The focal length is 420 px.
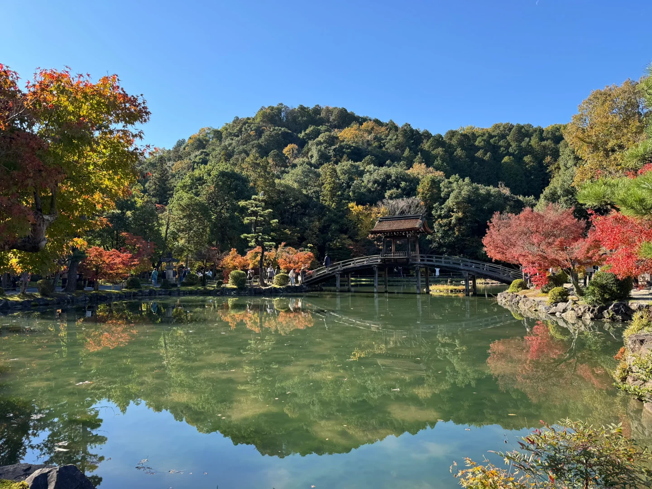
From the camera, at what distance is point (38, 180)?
5.95 m

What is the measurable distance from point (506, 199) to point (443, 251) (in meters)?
8.72

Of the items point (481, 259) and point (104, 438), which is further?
point (481, 259)

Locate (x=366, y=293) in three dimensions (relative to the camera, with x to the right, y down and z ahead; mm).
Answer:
(2697, 3204, 27750)

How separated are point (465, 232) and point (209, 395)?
34460 mm

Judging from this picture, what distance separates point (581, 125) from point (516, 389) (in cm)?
2293

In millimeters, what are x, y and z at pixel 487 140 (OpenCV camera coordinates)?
(24882, -15973, 64812)

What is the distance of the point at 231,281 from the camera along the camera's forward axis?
87.4ft

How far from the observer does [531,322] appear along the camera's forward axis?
553 inches

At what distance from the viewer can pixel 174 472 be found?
4016 mm

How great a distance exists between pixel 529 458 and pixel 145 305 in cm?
1893

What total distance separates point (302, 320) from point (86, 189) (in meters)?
8.21

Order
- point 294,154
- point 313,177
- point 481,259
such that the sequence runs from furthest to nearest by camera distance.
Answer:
point 294,154, point 313,177, point 481,259

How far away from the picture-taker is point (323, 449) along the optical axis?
450 cm

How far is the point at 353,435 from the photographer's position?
4.85 m

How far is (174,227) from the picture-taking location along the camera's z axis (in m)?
32.3

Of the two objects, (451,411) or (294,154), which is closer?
(451,411)

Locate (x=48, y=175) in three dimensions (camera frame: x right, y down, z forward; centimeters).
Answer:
(-405, -101, 614)

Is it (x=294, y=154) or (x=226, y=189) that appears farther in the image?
(x=294, y=154)

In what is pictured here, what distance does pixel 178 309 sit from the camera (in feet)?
57.1

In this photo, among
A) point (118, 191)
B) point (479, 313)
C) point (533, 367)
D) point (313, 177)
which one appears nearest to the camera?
point (533, 367)

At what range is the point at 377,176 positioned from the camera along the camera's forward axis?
151 feet

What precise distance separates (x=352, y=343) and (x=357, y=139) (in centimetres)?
6092
